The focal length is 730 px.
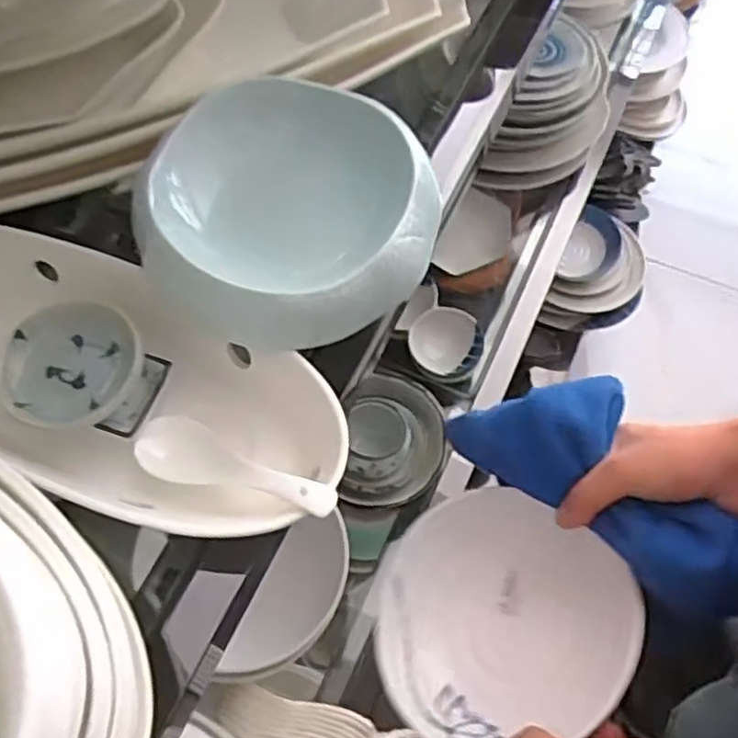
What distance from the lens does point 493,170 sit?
0.981 metres

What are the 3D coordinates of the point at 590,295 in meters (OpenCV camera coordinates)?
(0.419, -0.139, 1.381)

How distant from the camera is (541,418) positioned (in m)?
0.505

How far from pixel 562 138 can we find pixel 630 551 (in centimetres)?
68.4

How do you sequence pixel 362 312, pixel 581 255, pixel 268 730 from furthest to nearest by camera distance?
pixel 581 255, pixel 268 730, pixel 362 312

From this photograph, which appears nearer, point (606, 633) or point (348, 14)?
point (606, 633)

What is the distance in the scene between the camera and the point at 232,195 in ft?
1.462

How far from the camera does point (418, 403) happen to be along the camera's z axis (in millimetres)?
811

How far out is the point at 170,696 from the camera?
0.436 m

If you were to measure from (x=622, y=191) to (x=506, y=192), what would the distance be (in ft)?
2.067

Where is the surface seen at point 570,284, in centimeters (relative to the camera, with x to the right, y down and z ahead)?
(37.8, -15.9, 137.0)

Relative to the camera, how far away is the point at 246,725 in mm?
672

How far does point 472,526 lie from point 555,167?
630 millimetres

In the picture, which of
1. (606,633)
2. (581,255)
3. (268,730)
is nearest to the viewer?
(606,633)

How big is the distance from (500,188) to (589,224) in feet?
1.671

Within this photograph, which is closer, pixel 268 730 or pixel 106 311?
pixel 106 311

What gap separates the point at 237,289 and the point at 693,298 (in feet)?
5.119

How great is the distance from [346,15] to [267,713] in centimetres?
65.1

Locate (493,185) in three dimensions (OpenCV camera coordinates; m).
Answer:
(0.171, -0.252, 1.000)

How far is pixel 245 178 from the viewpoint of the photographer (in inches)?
17.74

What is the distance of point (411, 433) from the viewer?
77.9cm

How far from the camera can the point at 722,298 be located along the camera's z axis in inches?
67.69

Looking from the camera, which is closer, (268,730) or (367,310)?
(367,310)
